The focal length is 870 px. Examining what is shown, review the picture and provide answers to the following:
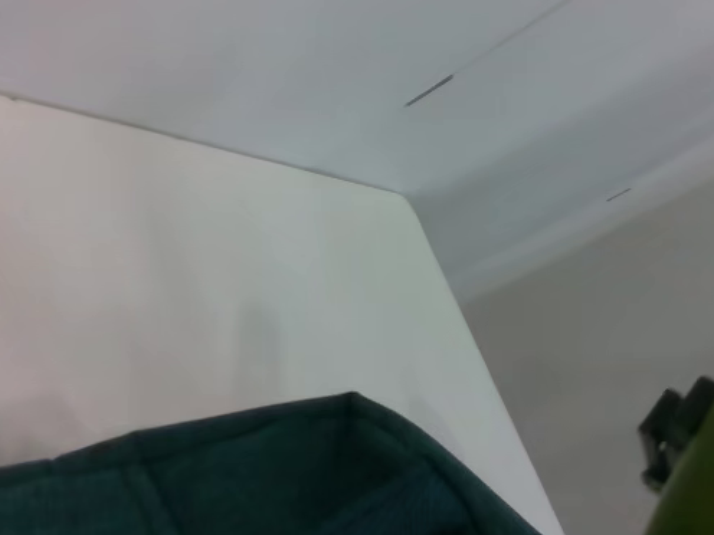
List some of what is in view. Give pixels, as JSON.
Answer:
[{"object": "teal fabric", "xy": [298, 512]}]

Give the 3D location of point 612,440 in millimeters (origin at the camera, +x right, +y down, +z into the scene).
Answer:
(471, 321, 1603)

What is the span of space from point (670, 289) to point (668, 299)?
0.060 feet

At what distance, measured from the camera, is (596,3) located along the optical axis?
2.115 feet

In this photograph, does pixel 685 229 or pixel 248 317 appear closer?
pixel 248 317

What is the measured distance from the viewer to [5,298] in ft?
1.346

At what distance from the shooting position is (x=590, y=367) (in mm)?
1609

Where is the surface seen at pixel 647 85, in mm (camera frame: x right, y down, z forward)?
(288, -181, 870)

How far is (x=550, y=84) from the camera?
770 millimetres

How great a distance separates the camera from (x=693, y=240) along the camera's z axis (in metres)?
1.517

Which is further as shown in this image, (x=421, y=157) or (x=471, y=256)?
(x=471, y=256)

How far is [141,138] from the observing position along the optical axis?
565 mm

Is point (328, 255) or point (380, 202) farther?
point (380, 202)

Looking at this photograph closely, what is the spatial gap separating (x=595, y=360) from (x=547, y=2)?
1.097 metres

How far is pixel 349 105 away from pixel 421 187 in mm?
276

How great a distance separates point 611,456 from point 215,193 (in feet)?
3.991

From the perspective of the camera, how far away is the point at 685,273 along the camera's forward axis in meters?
1.526

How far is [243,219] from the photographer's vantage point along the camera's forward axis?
0.623 metres
